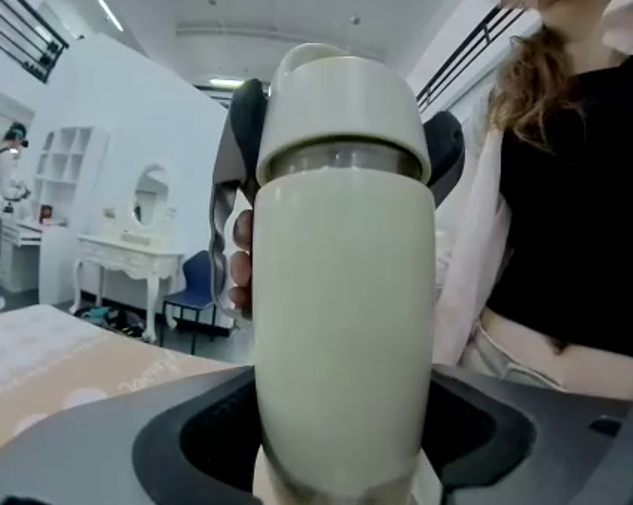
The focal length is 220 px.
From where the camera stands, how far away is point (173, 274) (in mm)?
1969

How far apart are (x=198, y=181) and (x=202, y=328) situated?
4.836 ft

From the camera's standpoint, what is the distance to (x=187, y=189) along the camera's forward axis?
2098 mm

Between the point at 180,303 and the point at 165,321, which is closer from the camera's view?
the point at 180,303

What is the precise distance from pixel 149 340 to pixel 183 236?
1017 millimetres

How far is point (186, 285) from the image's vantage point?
2.04m

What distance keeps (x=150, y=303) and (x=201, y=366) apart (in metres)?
1.78

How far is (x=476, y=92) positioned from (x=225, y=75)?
7.36 m

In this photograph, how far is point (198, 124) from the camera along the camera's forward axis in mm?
2087

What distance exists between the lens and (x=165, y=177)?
205.0 cm

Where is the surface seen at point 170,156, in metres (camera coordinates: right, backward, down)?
(-1.535, -2.058, -0.992)

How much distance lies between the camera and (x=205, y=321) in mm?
2120

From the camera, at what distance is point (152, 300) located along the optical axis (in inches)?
66.10

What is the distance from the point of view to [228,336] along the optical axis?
2.16m

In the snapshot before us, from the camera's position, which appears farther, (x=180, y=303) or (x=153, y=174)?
(x=153, y=174)

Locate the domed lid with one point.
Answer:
[342,116]

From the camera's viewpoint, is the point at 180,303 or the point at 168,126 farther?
the point at 168,126

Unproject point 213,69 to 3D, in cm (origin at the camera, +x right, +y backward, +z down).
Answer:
(-326.2, -552.8, -557.8)
